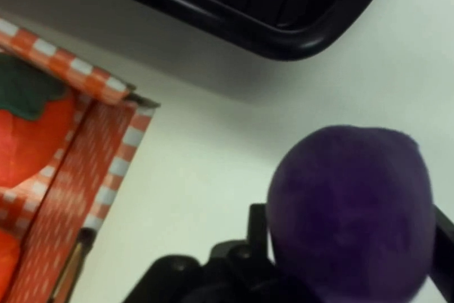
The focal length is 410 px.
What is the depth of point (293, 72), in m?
0.22
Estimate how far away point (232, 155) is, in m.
0.23
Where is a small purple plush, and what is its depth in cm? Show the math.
Location: (351, 167)
Endpoints: (268, 224), (434, 224)
Size in pixels = 434 - 268 = 166 px
Actual size ≈ 5.2 cm
Depth = focal length · actual size / size in pixels = 410 · 5.2 / 166 = 12.8 cm
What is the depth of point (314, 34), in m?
0.19
